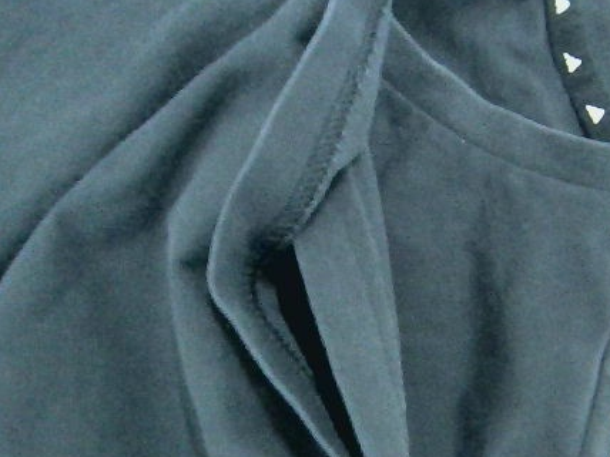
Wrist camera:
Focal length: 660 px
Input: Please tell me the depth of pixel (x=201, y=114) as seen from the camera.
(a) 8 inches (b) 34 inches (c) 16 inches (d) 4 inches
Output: a
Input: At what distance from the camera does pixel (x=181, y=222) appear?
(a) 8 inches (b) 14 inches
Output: a
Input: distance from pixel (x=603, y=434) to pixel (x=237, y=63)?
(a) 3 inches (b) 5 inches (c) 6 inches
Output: c
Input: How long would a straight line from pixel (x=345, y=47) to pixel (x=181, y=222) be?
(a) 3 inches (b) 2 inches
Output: a
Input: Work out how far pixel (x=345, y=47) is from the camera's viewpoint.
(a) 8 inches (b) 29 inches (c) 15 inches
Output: a
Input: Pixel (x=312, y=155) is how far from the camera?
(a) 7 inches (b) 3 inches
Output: a
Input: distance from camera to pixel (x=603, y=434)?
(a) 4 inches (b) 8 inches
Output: b
